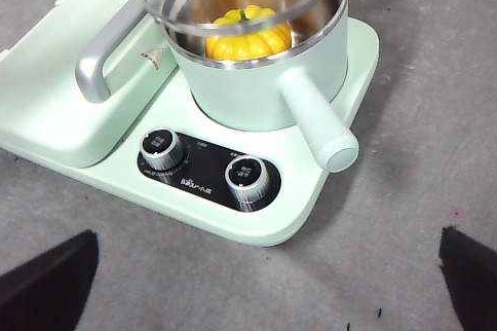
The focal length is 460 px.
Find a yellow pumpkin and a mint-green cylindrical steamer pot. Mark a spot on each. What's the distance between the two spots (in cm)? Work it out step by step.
Yellow pumpkin: pixel (270, 41), depth ≈ 39.1 cm
Mint-green cylindrical steamer pot: pixel (278, 90), depth ≈ 36.1 cm
Difference in the image plane ≈ 4.5 cm
Depth difference = 39.1 - 36.1 = 3.0 cm
Total distance = √(difference in the image plane² + depth difference²) = √(4.5² + 3.0²) = 5.4 cm
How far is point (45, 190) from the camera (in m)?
0.476
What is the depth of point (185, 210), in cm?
37.3
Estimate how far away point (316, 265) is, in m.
0.385
